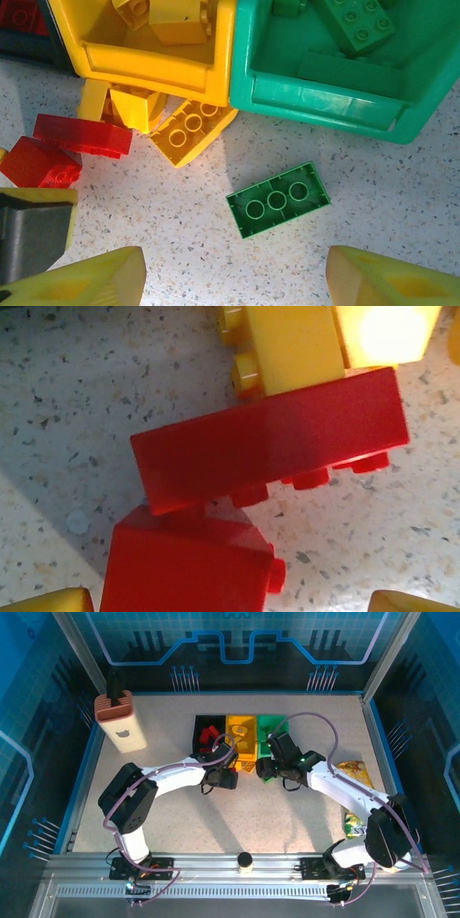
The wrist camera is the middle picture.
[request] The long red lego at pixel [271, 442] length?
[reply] 6.3 centimetres
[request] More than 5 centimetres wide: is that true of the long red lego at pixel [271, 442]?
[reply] no
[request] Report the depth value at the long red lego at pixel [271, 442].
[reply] 8.4 centimetres
